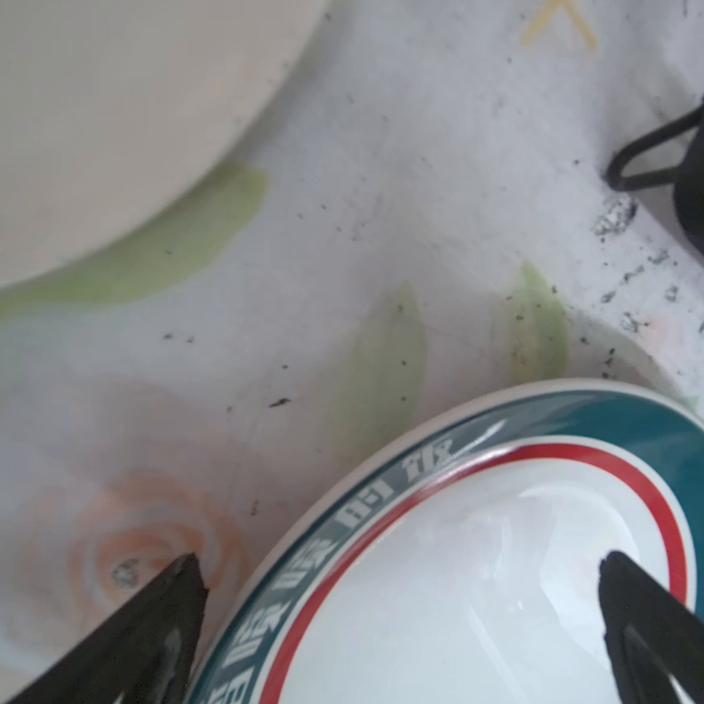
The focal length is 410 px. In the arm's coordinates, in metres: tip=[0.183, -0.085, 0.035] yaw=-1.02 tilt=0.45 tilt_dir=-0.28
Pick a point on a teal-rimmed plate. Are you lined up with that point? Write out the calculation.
Teal-rimmed plate: at (465, 601)
Going straight down, the gripper lands at: (380, 539)
Gap right in the picture ≈ 0.030 m
Gap up in the picture ≈ -0.030 m
Picture right, in the arm's axes = (cos(yaw), sin(yaw)) = (cos(-1.02), sin(-1.02)) = (0.523, -0.852)
Picture up, in the arm's axes = (-sin(yaw), cos(yaw)) = (0.852, 0.523)
Move = gap right * picture right + gap up * picture up = 0.030 * (0.523, -0.852) + (-0.030) * (0.852, 0.523) = (-0.010, -0.041) m
Target = tip + move = (0.183, -0.085) + (-0.010, -0.041) = (0.173, -0.126) m
Distance to move = sqrt((-0.010)^2 + (-0.041)^2) = 0.042 m
Lined up (within 0.02 m)? 0.042 >= 0.02, so no
